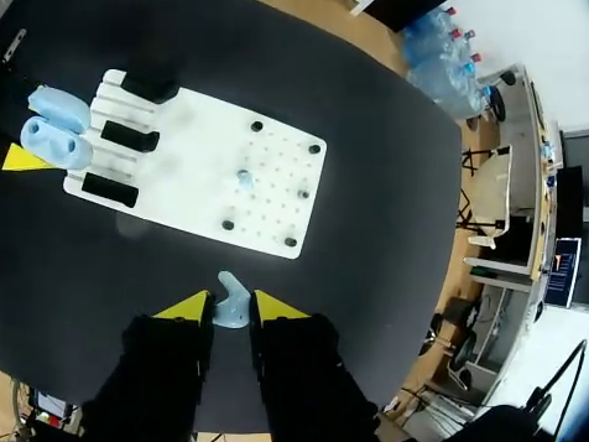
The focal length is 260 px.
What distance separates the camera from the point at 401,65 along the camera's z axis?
1.432 metres

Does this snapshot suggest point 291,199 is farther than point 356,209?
No

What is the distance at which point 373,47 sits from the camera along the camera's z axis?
1327 millimetres

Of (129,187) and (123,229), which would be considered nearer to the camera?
(129,187)

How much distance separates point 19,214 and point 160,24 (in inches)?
12.11

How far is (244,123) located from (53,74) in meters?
0.264

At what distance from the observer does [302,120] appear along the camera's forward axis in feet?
1.075

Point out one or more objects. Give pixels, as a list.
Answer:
- small light blue earbud (230, 296)

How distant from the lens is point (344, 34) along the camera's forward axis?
4.056ft

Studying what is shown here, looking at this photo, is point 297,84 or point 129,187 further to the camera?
point 297,84

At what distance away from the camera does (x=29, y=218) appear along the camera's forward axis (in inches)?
7.36

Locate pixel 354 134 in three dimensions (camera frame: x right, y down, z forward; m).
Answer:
(0.092, -0.124, 0.365)

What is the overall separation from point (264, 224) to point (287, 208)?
3.5 centimetres

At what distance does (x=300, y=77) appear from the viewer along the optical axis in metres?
0.322

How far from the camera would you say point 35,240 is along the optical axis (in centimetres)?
19.3

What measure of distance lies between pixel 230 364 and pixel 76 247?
0.819 feet

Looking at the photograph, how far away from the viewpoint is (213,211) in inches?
11.04

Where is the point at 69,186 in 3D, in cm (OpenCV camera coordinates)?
(-24.2, -3.4, 20.6)
